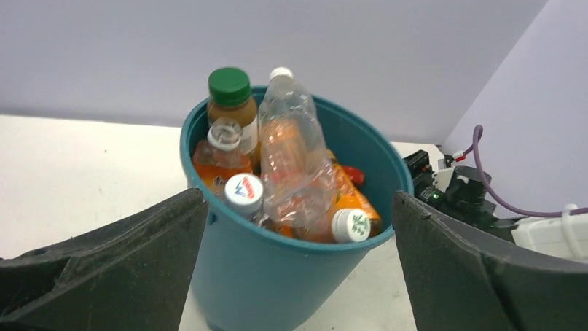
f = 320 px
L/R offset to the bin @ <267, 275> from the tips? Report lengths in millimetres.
Left by 31 millimetres

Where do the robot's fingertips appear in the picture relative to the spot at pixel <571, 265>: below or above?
Above

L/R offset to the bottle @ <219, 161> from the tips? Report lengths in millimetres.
Left by 82 millimetres

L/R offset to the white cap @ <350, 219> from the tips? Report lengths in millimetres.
Right by 41 millimetres

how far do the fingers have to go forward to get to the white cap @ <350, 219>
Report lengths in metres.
About 0.046 metres

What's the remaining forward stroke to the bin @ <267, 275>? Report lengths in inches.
About 0.6 inches

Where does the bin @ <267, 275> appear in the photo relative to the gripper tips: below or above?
Below

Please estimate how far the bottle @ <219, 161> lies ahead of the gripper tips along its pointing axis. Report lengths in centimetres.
About 11.2 centimetres

